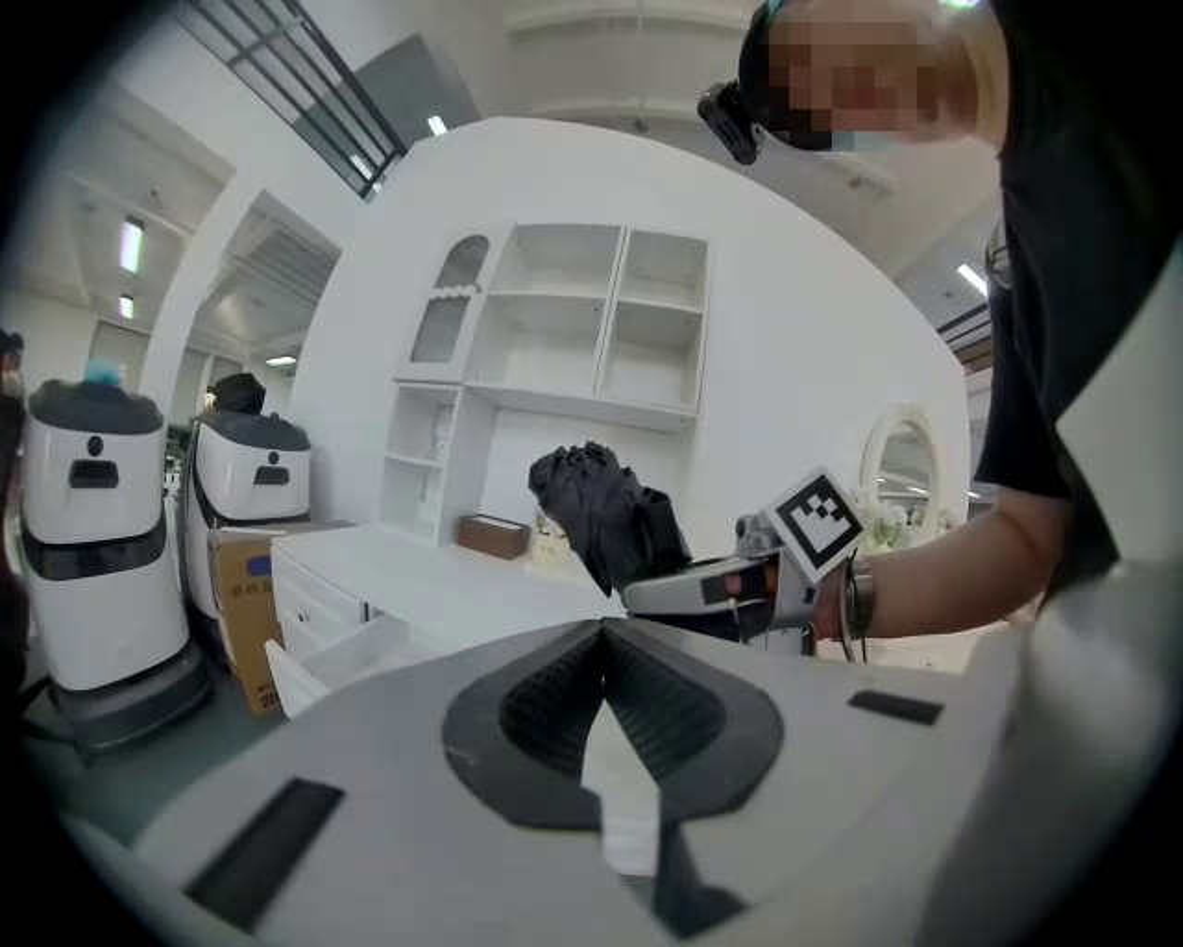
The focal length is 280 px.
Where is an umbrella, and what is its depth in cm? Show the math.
Pixel: (601, 509)
Edges: (569, 544), (648, 486)
Size in the image = √((648 − 569)² + (544 − 486)²) = 98 px
Physical size ≈ 7.9 cm
Distance from the camera = focal length × physical size ÷ size in the image = 280 × 7.9 ÷ 98 = 22.6 cm
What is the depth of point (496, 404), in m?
0.989
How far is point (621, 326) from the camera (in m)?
0.876
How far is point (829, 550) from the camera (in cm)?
15.2
